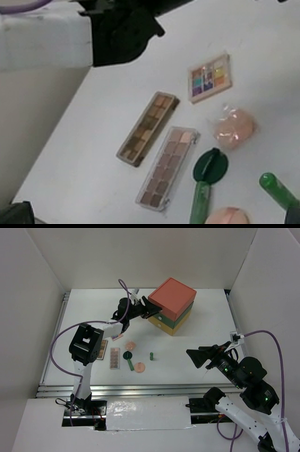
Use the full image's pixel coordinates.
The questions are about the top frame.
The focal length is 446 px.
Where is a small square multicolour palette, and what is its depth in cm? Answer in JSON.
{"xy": [209, 77], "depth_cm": 69.0}
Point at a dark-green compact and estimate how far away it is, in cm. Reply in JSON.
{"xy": [208, 164], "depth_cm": 59.2}
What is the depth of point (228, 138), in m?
0.600
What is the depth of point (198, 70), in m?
0.714
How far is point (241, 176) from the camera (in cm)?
56.4
